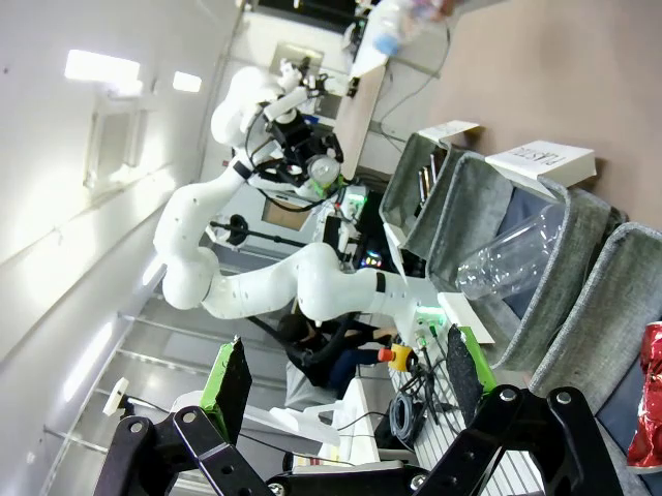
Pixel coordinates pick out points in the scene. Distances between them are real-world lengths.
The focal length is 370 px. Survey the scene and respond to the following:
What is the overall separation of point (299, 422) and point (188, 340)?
3208 millimetres

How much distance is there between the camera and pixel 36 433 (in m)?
2.100

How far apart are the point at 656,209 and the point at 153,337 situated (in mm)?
4253

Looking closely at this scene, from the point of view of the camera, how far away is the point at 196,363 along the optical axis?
3698 millimetres

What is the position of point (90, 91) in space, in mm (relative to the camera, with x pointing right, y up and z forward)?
(-1799, 1222, 2237)

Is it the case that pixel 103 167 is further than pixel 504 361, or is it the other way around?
pixel 103 167

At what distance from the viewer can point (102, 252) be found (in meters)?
3.042

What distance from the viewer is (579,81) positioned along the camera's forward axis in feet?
1.384

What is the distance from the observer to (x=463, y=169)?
22.39 inches

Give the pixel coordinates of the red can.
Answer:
(652, 397)

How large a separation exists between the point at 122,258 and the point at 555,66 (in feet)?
12.921

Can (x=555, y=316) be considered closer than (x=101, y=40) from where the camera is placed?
Yes

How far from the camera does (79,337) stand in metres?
2.812

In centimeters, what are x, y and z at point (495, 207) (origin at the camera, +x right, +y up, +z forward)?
(27.1, 7.8, 57.9)

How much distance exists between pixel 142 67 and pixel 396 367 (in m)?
3.367

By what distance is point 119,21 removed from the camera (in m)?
2.231

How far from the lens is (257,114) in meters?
0.677

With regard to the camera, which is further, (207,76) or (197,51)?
(207,76)
